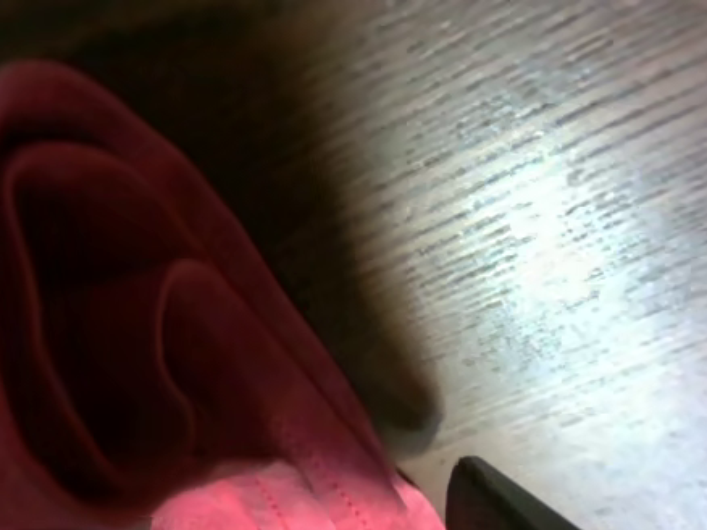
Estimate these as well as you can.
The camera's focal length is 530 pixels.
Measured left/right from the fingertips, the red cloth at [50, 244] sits 1.2 inches to the left.
